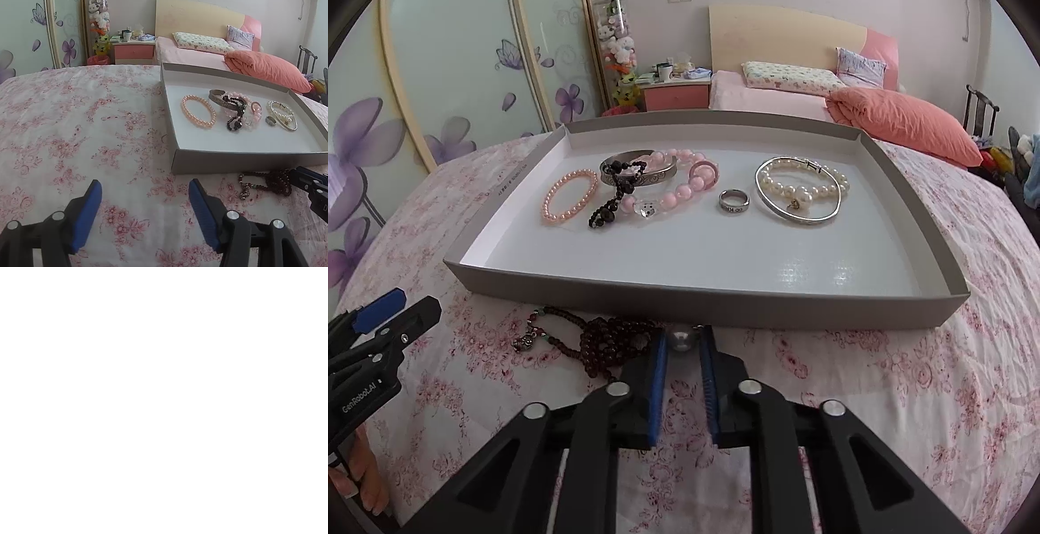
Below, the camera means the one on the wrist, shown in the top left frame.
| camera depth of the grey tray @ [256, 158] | 0.15 metres |
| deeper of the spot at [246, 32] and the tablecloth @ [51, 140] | The spot at [246, 32] |
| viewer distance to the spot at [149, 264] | 0.10 metres |
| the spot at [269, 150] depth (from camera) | 0.20 metres |
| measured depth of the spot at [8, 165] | 0.13 metres |
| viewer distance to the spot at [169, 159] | 0.17 metres |
